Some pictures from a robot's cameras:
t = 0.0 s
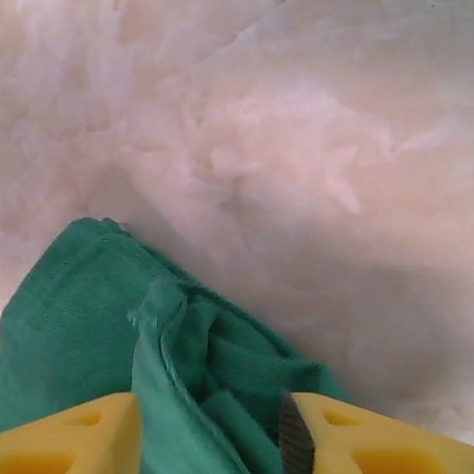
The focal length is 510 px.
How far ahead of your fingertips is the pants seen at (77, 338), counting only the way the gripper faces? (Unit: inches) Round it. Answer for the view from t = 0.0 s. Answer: Roughly 5 in.
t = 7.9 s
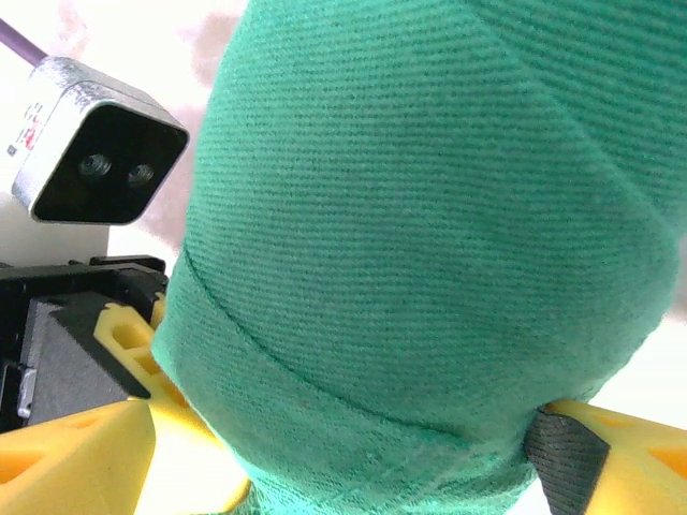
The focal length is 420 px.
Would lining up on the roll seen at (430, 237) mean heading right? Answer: Yes.
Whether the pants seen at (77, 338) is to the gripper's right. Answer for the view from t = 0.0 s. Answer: No.
